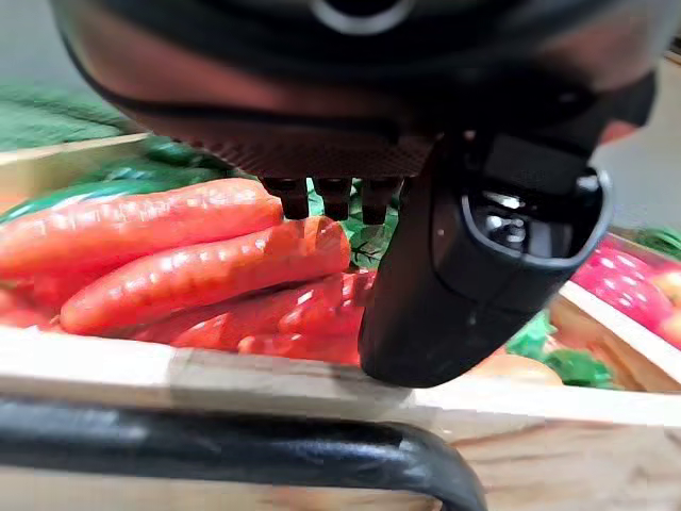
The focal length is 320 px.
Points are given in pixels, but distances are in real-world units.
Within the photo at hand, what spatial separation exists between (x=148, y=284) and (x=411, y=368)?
11.7cm

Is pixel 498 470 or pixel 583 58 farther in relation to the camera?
pixel 498 470

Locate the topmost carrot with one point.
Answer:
(203, 272)

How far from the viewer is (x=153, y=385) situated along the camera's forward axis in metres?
0.086

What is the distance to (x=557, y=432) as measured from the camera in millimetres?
115

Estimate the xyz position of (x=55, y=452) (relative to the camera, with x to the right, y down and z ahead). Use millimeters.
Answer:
(-79, 48, 84)

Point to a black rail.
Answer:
(267, 452)

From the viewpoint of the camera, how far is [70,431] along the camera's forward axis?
0.085 metres

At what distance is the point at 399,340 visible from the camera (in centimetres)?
7.8

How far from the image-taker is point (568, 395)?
0.117 meters

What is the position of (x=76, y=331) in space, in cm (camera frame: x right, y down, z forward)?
(-11.4, 2.5, 13.1)

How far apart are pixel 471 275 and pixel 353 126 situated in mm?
33

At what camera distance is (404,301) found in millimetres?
69

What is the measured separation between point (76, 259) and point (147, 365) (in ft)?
0.293

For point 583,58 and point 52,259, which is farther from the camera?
point 52,259

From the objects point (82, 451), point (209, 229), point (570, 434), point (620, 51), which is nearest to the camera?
point (620, 51)

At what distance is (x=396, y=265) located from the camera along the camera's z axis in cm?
7.1

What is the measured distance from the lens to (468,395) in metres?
0.106

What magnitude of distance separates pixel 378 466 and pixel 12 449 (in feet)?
0.320
